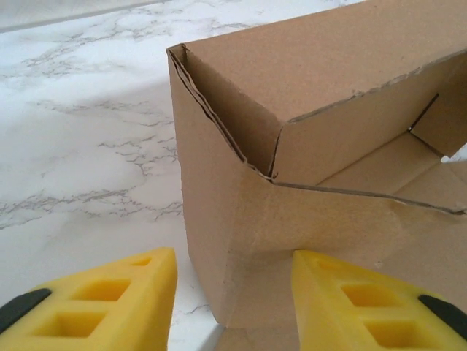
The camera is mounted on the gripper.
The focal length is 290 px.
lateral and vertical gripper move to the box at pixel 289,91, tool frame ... Move 0.014 m to the right and 0.054 m up.
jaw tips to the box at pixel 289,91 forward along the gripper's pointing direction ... 1 centimeter.
